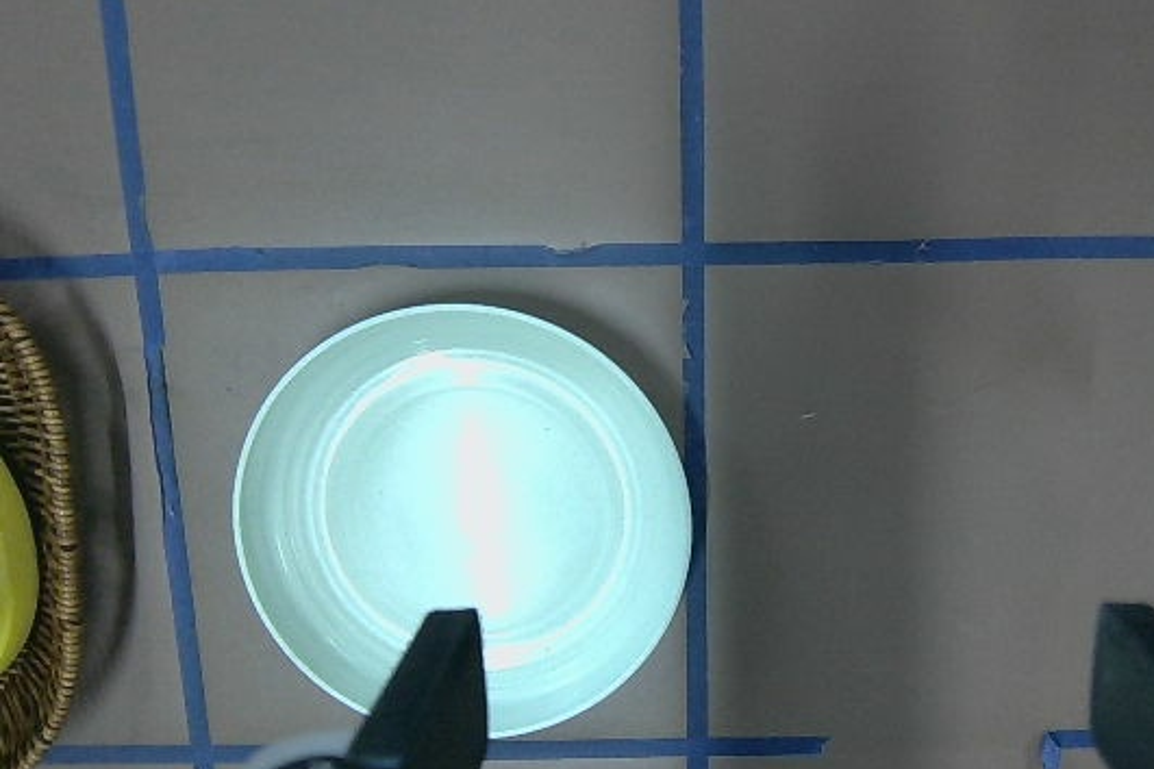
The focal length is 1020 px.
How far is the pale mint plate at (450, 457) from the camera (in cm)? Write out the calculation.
Actual size ≈ 19.8 cm
Opposite edges: (237, 472), (687, 559)
Size in pixels = sqrt((687 - 237)^2 + (559 - 472)^2) = 458 px
Depth = focal length * actual size / size in pixels = 1020 * 19.8 / 458 = 44.1 cm
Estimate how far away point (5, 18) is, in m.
0.420
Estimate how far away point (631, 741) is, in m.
0.488
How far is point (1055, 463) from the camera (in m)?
0.464
